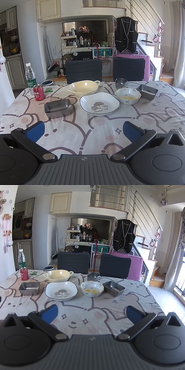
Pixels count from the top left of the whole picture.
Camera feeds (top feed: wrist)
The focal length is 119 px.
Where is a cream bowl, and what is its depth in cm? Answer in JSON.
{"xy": [83, 88], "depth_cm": 79.8}
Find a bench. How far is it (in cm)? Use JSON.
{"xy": [100, 137], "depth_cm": 44.7}
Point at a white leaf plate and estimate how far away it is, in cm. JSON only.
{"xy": [99, 103], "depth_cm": 66.4}
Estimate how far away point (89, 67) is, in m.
1.236
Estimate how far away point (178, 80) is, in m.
2.293
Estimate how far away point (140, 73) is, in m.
1.299
